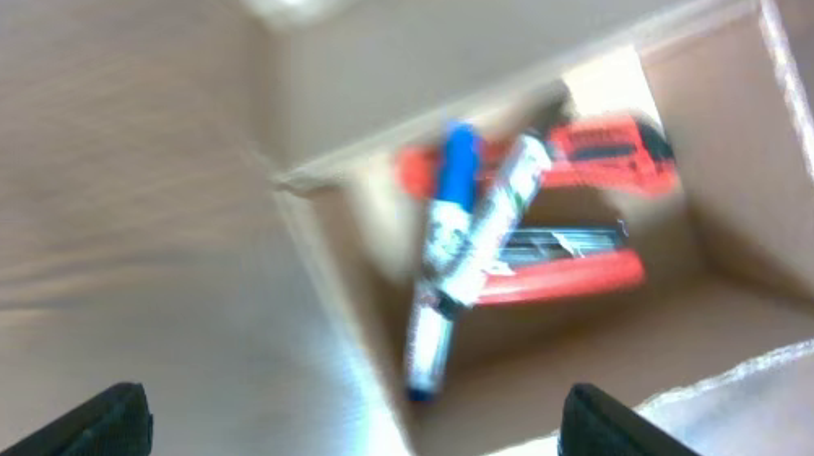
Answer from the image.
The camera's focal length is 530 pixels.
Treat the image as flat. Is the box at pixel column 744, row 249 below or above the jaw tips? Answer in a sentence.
The box at pixel column 744, row 249 appears above the jaw tips in the image.
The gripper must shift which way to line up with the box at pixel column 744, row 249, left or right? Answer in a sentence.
Relative to my fingers, the box at pixel column 744, row 249 is on my right.
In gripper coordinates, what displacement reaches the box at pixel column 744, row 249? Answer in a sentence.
It's 19.9 cm right, 5.3 cm down and 15.9 cm forward in the gripper's frame.
